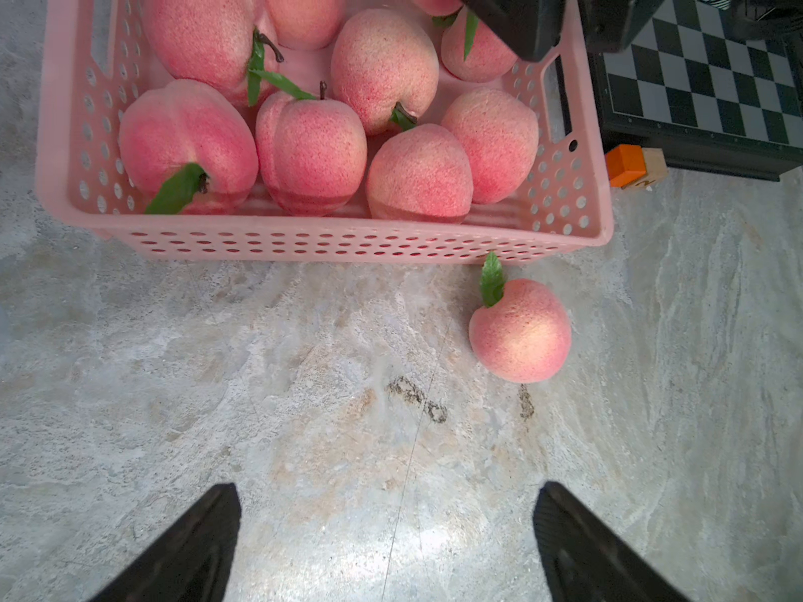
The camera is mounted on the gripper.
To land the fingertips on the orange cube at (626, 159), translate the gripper 24.4 cm to the right, 5.8 cm up and 30.4 cm forward.
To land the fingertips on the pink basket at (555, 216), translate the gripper 14.4 cm to the right, 2.3 cm up and 22.2 cm forward.
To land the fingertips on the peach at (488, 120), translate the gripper 7.6 cm to the right, 9.0 cm up and 21.3 cm forward.
